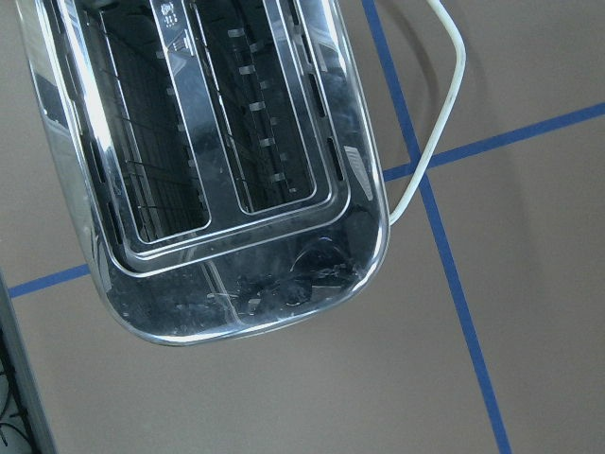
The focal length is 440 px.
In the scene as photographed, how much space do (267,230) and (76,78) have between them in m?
0.127

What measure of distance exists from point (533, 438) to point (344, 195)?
0.322 m

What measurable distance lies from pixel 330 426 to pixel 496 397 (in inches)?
5.85

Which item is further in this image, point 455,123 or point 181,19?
point 455,123

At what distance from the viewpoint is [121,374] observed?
411 mm

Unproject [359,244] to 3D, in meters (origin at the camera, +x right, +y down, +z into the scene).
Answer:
(0.027, 0.007, 0.207)

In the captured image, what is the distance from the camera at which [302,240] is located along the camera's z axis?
0.681ft

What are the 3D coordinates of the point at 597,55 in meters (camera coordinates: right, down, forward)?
(0.249, -0.146, 0.367)

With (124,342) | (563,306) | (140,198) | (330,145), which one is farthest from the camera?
(124,342)

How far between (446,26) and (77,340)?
43.0cm

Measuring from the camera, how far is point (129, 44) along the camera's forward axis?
28.4 cm

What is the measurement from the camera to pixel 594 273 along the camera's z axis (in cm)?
37.4

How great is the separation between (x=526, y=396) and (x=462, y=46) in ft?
0.993

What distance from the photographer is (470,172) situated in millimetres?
379

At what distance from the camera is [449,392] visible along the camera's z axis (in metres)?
0.387

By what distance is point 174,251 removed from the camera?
0.698 ft

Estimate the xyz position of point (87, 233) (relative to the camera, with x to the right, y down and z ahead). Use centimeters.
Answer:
(-10.6, 0.2, 21.6)

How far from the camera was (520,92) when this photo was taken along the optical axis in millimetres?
374

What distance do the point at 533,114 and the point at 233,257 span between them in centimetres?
30.3

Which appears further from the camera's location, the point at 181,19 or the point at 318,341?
the point at 318,341

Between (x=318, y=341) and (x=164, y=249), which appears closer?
(x=164, y=249)

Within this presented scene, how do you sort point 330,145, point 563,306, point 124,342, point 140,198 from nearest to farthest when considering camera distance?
1. point 330,145
2. point 140,198
3. point 563,306
4. point 124,342

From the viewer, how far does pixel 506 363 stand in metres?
0.382
